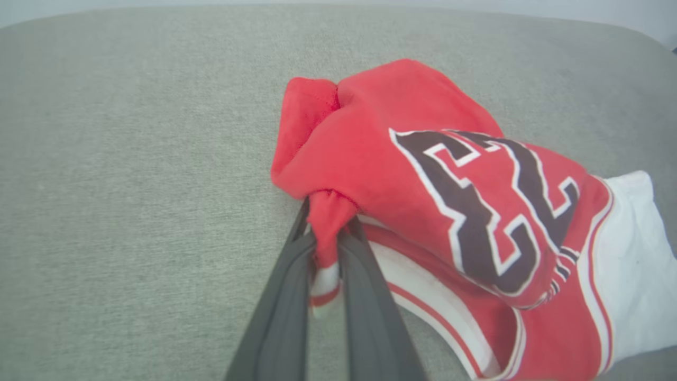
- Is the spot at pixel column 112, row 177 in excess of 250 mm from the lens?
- No.
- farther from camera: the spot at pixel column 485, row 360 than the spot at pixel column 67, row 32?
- No.
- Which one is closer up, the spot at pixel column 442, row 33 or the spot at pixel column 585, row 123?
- The spot at pixel column 585, row 123.
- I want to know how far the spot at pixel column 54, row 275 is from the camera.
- 149 mm.
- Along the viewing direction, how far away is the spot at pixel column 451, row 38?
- 310 mm.
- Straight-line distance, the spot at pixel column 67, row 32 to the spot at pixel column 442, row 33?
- 432 mm.
